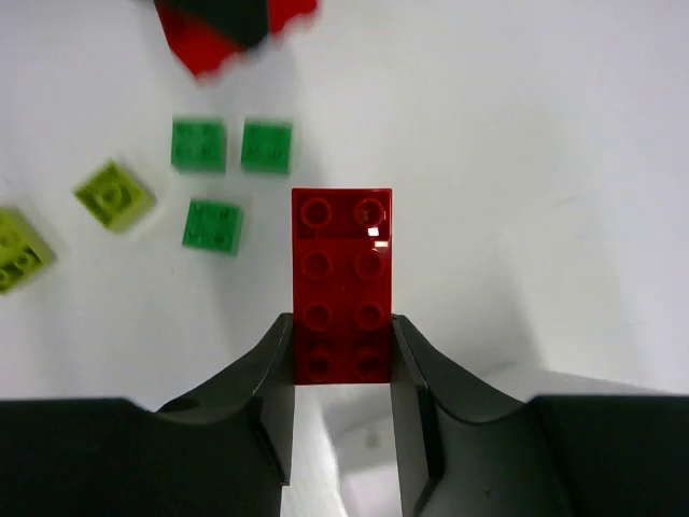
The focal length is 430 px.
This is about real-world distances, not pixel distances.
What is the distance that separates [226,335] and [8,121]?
20.4cm

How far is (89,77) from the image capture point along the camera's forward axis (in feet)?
0.945

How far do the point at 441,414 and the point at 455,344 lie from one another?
23.3 centimetres

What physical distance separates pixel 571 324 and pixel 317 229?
0.794 ft

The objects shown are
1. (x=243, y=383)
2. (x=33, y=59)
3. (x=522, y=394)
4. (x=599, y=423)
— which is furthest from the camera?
(x=33, y=59)

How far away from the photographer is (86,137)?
0.283 m

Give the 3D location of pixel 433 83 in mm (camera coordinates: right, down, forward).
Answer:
(60, -133, 312)

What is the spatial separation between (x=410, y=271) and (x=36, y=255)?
238 mm

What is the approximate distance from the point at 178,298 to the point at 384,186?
0.522 ft

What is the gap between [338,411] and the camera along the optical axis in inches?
10.98

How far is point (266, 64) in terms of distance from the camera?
11.86 inches

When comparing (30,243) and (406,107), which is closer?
(30,243)

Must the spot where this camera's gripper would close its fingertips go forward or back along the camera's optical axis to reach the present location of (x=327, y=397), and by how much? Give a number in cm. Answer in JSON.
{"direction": "forward", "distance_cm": 13.0}

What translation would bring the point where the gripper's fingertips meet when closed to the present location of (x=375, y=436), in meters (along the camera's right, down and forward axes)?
(0.018, 0.093, 0.130)

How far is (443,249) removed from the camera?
0.298 meters

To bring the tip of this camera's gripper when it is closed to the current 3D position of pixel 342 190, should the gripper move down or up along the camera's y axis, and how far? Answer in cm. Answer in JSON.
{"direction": "up", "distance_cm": 4.5}

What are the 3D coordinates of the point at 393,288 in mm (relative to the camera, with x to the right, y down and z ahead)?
(28, 17, 292)

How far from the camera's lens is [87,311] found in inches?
10.66

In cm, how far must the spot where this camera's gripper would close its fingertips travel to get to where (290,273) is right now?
14.4

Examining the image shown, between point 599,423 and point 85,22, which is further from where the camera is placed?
point 85,22

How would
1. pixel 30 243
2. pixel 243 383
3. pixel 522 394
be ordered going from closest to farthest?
pixel 243 383 → pixel 522 394 → pixel 30 243

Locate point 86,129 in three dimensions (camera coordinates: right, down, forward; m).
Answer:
(-0.180, -0.091, 0.284)

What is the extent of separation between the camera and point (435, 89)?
1.023ft

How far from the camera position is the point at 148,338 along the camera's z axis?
273 millimetres

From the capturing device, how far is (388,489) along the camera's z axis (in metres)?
0.276

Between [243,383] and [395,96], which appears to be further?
[395,96]

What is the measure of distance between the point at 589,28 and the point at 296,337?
35.2 cm
